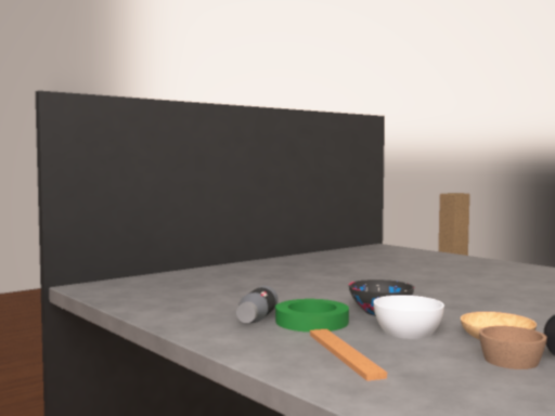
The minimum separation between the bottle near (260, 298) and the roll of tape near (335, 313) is 0.8 centimetres.
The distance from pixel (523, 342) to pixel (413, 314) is 15.6 centimetres.
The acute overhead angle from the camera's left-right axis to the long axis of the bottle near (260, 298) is 74 deg.
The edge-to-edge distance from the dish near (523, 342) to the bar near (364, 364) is 14.2 centimetres.
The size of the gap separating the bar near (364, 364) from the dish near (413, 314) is 7.3 centimetres.
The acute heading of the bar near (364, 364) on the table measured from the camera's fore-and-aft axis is 17 deg.
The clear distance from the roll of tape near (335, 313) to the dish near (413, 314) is 4.3 centimetres.
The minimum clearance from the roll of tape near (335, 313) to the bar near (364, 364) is 1.2 centimetres.
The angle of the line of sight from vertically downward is 85 deg.
